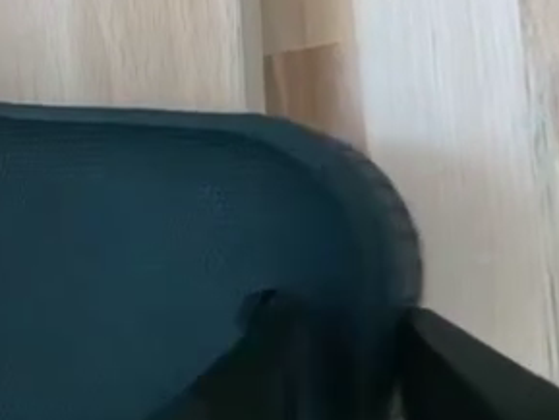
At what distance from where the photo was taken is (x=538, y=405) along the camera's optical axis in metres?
0.068

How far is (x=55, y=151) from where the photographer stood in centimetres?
15.5

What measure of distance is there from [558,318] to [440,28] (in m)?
0.083

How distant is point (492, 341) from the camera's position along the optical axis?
16.7 cm

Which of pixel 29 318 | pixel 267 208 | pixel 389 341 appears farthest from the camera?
pixel 29 318

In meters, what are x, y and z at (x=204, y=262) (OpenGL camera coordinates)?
(-0.017, -0.012, -0.143)

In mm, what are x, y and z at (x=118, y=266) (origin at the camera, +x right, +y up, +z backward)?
(-38, -13, -150)

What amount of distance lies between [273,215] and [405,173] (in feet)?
0.174

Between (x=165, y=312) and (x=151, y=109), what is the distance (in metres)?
0.050

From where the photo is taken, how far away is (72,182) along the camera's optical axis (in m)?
0.153

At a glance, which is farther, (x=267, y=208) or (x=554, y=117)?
(x=554, y=117)

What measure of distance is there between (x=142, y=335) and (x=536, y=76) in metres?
0.118

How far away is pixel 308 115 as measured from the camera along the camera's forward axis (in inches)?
7.19

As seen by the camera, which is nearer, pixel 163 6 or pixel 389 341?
pixel 389 341

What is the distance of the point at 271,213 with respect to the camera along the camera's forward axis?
13.6 cm

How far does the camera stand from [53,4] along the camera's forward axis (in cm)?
16.3

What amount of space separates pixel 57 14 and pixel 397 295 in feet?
0.369

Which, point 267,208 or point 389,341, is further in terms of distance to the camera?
point 267,208

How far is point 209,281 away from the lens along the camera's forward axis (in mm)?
142

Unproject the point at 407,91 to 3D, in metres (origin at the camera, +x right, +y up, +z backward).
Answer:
(0.035, 0.032, -0.172)

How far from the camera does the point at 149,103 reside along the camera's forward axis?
0.512 ft

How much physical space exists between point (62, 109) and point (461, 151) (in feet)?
0.339

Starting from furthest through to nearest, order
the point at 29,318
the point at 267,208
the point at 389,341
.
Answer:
1. the point at 29,318
2. the point at 267,208
3. the point at 389,341
